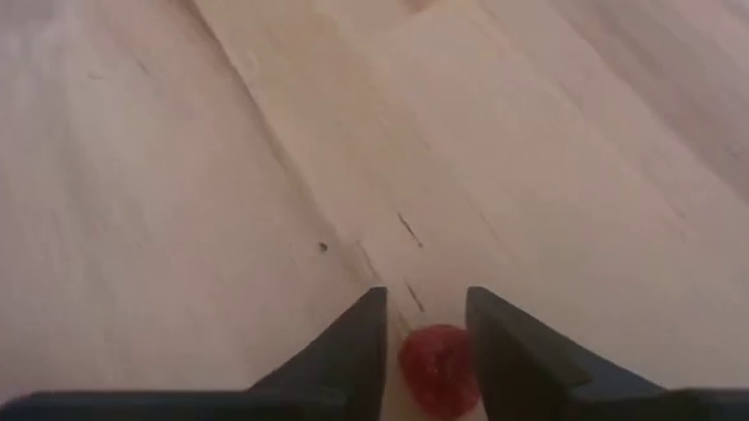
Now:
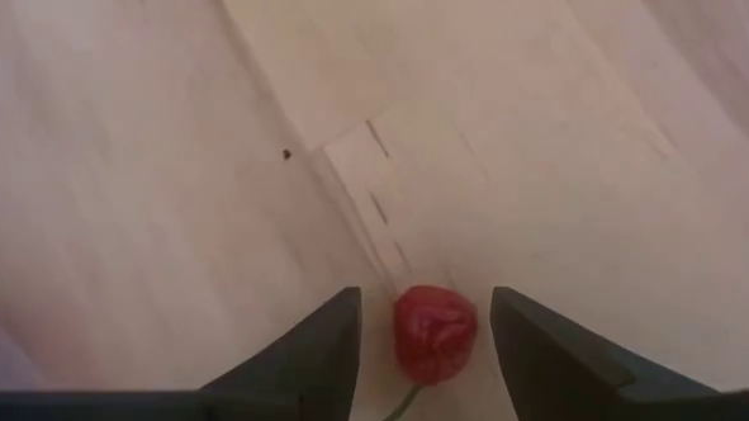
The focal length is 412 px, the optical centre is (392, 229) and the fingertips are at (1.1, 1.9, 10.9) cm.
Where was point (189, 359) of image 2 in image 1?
out of view
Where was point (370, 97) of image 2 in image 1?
[402, 192]
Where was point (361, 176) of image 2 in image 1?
[395, 264]
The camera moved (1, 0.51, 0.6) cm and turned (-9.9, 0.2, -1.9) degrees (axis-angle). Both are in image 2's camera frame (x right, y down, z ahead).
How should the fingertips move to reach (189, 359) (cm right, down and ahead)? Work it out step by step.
Same point in image 1: out of view, so can't triangulate
Estimated depth ~ 12.3 cm
Right of the camera = (x - centre x) * depth / focal length = (189 - 392) * 12.3 / 412 = -6.1 cm
Down from the camera = (y - centre y) * depth / focal length = (359 - 229) * 12.3 / 412 = 3.9 cm
Offset = (right, down, depth) - fingertips = (-6.1, 3.9, 12.3) - (1.1, 1.9, 10.9) = (-7.2, 2.0, 1.4) cm
Is that point where the fingertips would close? no
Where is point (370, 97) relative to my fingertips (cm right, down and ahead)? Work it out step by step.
Same point in image 1: (402, 192)
Lens distortion: small
Without the rotation = (402, 192) rotated by (9.9, -0.2, 1.9) degrees = (403, 119)
Parallax in x = 403 - 370 = 33 px
Pixels from centre = 403 - 392 = 11 px
Depth = (focal length * move right - pixels from centre * move ahead) / parallax = (412 * 1 - 11 * 0.6) / 33 = (412 - 6.6) / 33 = 405.4 / 33 = 12.3 cm
Right of the camera = (x - centre x) * depth / focal length = (370 - 392) * 12.3 / 412 = -0.7 cm
Down from the camera = (y - centre y) * depth / focal length = (97 - 229) * 12.3 / 412 = -3.9 cm
Offset = (right, down, depth) - fingertips = (-0.7, -3.9, 12.3) - (1.1, 1.9, 10.9) = (-1.8, -5.8, 1.4) cm
Is that point where the fingertips would close? no
